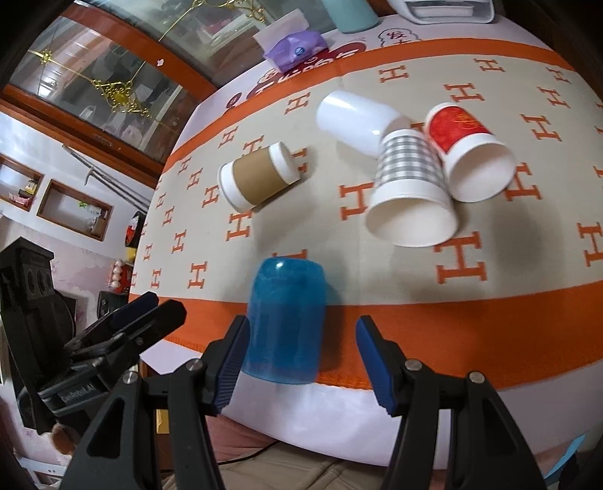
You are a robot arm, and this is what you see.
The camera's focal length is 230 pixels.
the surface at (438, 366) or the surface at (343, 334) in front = surface at (438, 366)
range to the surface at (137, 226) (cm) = 119.0
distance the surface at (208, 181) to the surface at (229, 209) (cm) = 12.0
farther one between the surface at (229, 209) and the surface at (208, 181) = surface at (208, 181)
